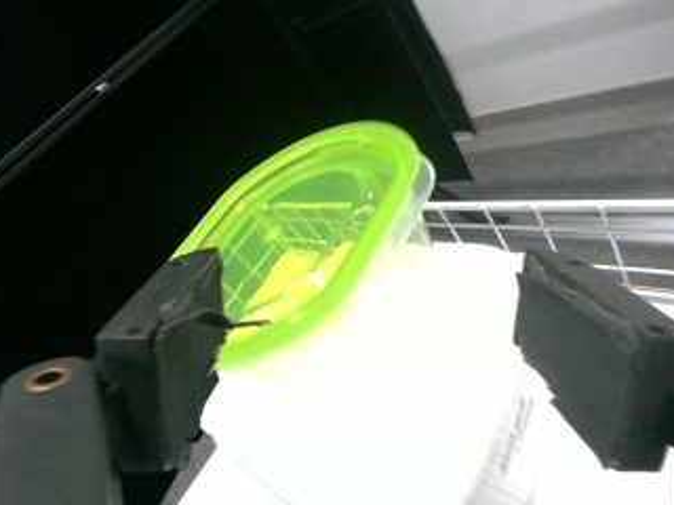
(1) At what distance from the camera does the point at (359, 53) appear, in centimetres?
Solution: 131.7 cm from the camera.
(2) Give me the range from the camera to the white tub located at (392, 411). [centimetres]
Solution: 15.0 cm, roughly.
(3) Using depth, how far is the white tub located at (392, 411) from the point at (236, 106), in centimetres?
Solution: I get 121.0 cm.
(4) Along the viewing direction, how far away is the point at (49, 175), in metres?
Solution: 0.965 m from the camera.
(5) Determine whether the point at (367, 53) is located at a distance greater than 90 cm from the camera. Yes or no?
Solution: yes
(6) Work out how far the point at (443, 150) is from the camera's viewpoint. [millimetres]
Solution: Close to 1464 mm.
